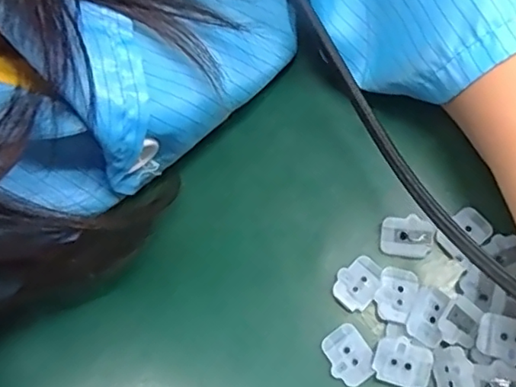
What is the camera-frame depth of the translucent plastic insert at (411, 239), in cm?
23.2
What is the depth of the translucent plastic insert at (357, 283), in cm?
22.7
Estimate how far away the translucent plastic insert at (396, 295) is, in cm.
22.2
